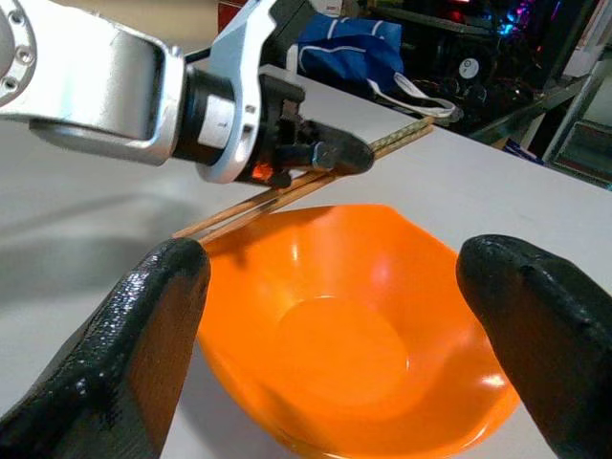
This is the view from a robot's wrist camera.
distance from camera to the chopsticks seen at 287,191? Tell me briefly.

264 millimeters from the camera.

What depth would a depth sensor at the camera report for pixel 290,178? Answer in a sentence.

I'd say 244 millimeters.

Need to know the nearer one: the bowl seen at 354,344 or pixel 440,446. Answer in a sentence.

The closer one is pixel 440,446.

